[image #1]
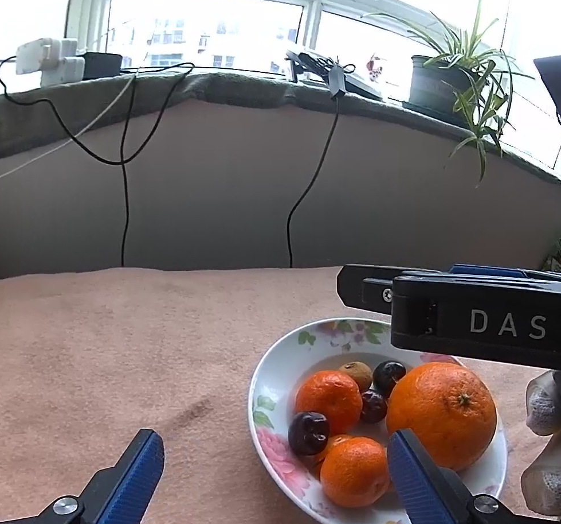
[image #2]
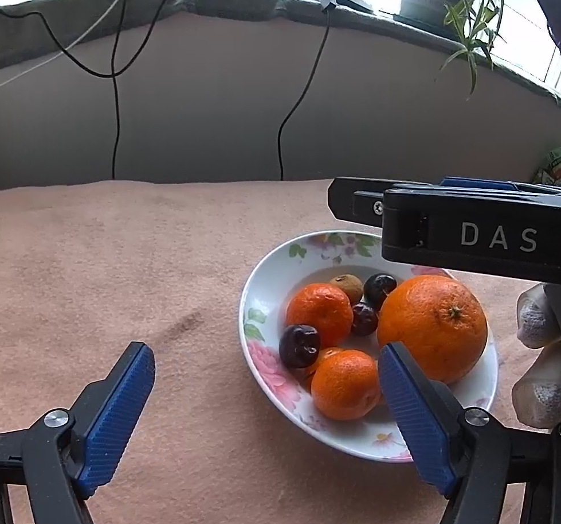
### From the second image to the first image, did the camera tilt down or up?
up

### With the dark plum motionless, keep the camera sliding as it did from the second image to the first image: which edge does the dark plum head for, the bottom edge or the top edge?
the bottom edge

